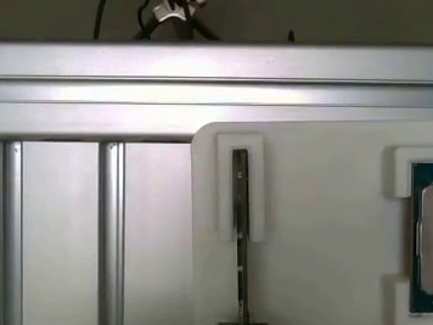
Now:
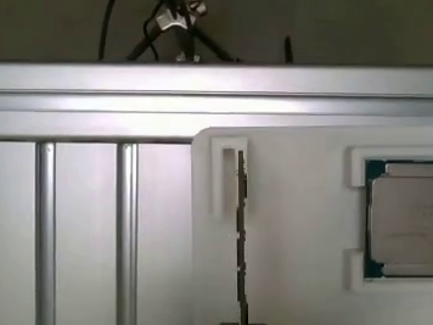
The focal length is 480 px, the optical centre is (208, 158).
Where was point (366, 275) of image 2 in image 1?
[413, 310]
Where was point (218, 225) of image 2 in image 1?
[225, 245]
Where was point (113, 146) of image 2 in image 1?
[95, 146]
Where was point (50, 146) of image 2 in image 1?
[17, 146]
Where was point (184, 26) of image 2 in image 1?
[182, 17]
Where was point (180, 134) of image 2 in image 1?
[178, 131]
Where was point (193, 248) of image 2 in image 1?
[195, 274]
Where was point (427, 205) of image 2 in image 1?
out of view
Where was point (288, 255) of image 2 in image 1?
[314, 282]
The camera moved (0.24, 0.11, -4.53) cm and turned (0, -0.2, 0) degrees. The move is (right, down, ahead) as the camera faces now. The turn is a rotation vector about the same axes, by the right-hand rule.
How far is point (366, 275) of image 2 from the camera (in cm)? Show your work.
In image 1: (413, 310)
Lens distortion: small
Corrected for the turn = (413, 310) rotated by (0, 0.2, 0) degrees = (415, 310)
Disparity in x = 415 - 366 = 49 px
Pixels from centre = 415 - 208 = 207 px
Depth = (focal length * move right - pixels from centre * move ahead) / disparity = (480 * 0.24 - 207 * (-4.53)) / 49 = (115.2 - (-937.71)) / 49 = 1052.91 / 49 = 21.5 cm
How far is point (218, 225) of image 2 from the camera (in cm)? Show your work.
In image 1: (225, 245)
Lens distortion: small
Corrected for the turn = (225, 245) rotated by (0, 0.2, 0) degrees = (227, 245)
Disparity in y = 245 - 225 = 20 px
Pixels from centre = 245 - 158 = 87 px
Depth = (focal length * move down - pixels from centre * move ahead) / disparity = (480 * 0.11 - 87 * (-4.53)) / 20 = (52.8 - (-394.11)) / 20 = 446.91 / 20 = 22.3 cm
